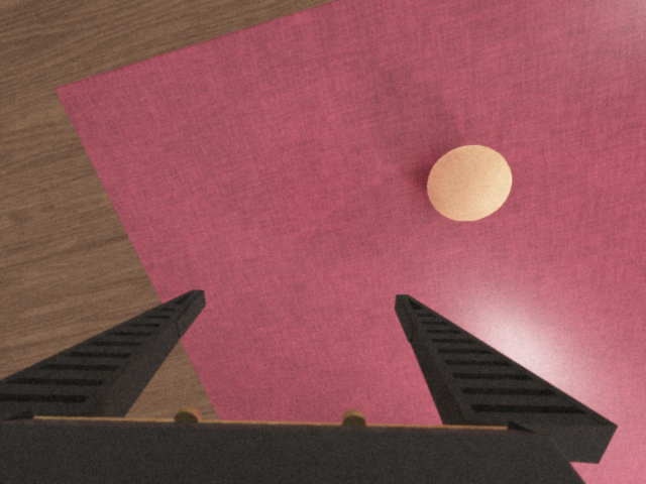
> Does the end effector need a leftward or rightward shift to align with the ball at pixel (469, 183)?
Right for the ball at pixel (469, 183).
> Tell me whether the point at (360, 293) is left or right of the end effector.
Right, I think.
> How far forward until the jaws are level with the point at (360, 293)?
Roughly 130mm.
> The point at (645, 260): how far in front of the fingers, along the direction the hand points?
Approx. 136mm.
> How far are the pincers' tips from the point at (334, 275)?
That's about 142mm.
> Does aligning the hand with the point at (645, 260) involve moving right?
Yes
